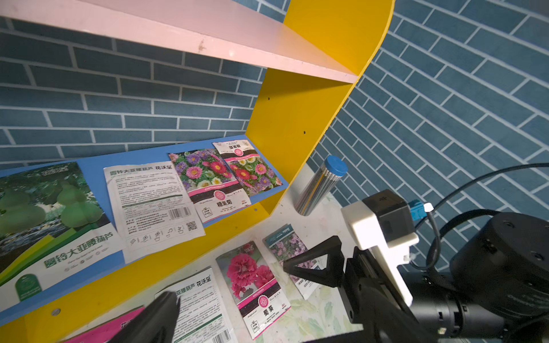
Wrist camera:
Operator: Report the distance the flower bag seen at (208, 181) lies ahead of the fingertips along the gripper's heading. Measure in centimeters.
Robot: 29 centimeters
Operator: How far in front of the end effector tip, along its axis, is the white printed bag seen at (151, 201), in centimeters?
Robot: 21 centimeters
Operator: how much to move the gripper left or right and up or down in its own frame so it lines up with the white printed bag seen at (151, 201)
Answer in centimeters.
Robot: 19 centimeters left, 8 centimeters down
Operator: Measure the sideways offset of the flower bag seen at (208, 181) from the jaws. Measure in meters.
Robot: 0.12 meters left
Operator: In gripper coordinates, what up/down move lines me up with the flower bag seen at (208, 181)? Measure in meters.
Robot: 0.08 meters down
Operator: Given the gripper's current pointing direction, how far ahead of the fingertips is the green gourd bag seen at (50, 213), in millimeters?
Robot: 147 millimeters
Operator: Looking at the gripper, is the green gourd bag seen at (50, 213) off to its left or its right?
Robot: Left
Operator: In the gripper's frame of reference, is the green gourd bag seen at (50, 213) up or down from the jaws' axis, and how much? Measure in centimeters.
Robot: 6 centimeters down
